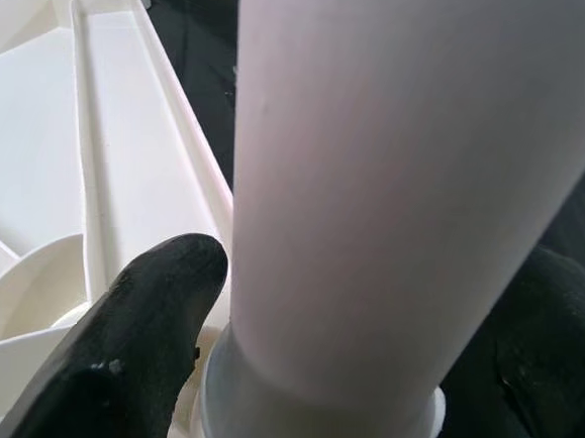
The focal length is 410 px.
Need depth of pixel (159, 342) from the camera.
About 6.5 cm
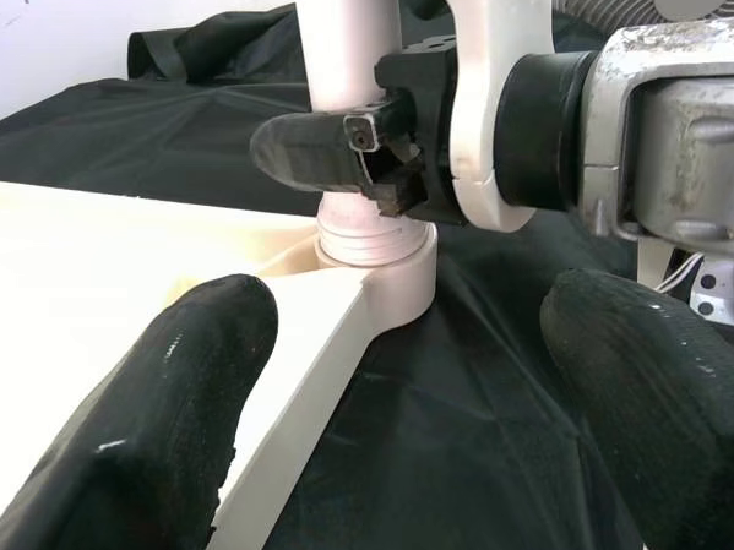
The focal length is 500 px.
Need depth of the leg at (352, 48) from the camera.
About 17.7 cm
